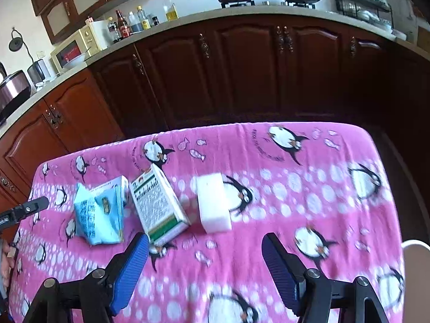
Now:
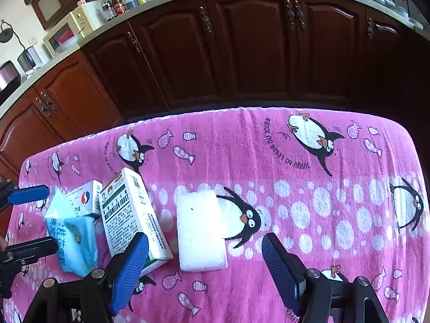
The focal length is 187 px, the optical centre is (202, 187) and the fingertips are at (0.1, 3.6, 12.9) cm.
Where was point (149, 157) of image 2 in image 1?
[171, 157]
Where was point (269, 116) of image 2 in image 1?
[255, 128]
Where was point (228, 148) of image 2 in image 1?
[228, 149]
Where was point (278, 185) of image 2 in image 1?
[263, 172]
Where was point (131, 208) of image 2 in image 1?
[161, 189]
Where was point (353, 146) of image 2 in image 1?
[316, 144]
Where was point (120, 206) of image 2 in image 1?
[151, 189]
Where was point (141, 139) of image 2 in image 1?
[164, 144]
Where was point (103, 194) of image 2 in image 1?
[134, 183]
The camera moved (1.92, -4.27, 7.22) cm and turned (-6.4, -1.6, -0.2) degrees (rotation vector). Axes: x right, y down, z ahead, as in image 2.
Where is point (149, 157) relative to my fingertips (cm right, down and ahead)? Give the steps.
Same point in image 1: (171, 157)
Lens distortion: small
With the camera's turn undone = (171, 157) rotated by (6.4, 1.6, 0.2) degrees = (176, 135)
Shift in x = 176 − 149 = 27 px
Pixels from centre = 176 − 202 = -26 px
Depth = (focal length × move right − pixels from centre × move ahead) ÷ shift = (187 × 1.92 − (-26) × 7.22) ÷ 27 = (359.04 − (-187.72)) ÷ 27 = 546.76 ÷ 27 = 20.3 cm
Right of the camera ≈ -5.9 cm
Down from the camera ≈ -3.4 cm
Offset = (right, down, depth) − fingertips = (-5.9, -3.4, 20.3) − (0.1, 3.6, 12.9) = (-6.0, -7.0, 7.4) cm
Would closing now pinch that exact spot? no
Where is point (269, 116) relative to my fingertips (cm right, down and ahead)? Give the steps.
Same point in image 1: (255, 128)
Lens distortion: large, but it has little effect on this depth
With the camera's turn undone = (255, 128) rotated by (6.4, 1.6, 0.2) degrees = (263, 104)
Shift in y = 104 − 116 = -12 px
Pixels from centre = 104 − 187 = -83 px
Depth = (focal length × move down − pixels from centre × move ahead) ÷ shift = (187 × (-4.27) − (-83) × 7.22) ÷ (-12) = (-798.49 − (-599.26)) ÷ (-12) = -199.23 ÷ (-12) = 16.6 cm
Right of the camera ≈ 6.6 cm
Down from the camera ≈ -7.1 cm
Offset = (right, down, depth) − fingertips = (6.6, -7.1, 16.6) − (0.1, 3.6, 12.9) = (6.5, -10.7, 3.7) cm
Would closing now pinch that exact spot? no
